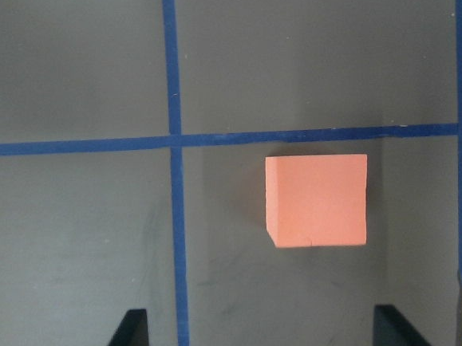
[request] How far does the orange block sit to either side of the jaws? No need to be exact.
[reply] right: 0.04m
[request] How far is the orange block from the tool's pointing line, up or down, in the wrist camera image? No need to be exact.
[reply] up: 0.04m
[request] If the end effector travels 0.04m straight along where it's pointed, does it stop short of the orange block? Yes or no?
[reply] yes
